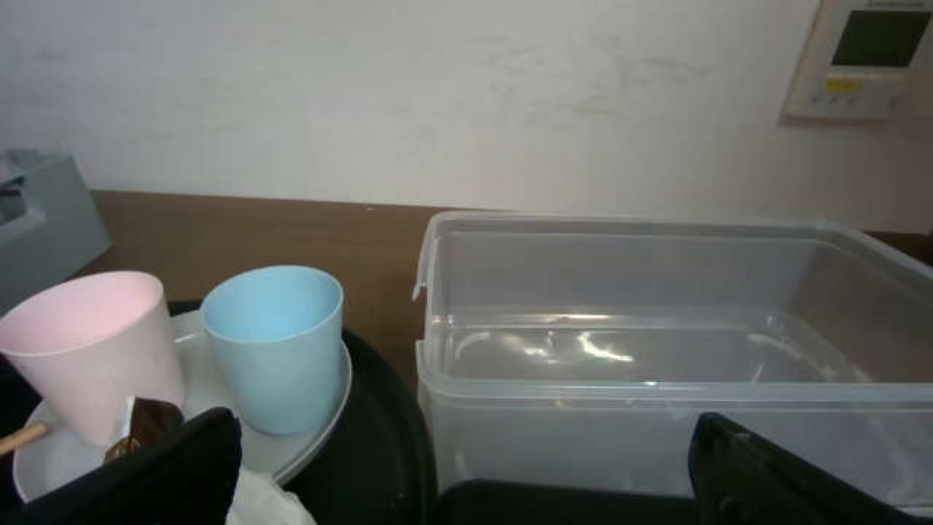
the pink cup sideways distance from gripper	7 in left
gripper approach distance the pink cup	5 in
